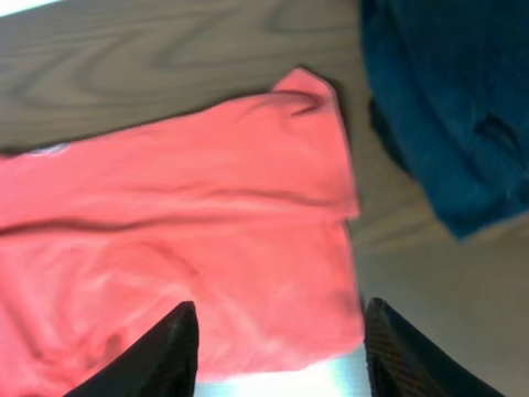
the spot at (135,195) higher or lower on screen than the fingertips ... Higher.
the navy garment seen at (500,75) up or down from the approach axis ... Up.
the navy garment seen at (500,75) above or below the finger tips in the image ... Above.
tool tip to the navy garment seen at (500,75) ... 262 mm.
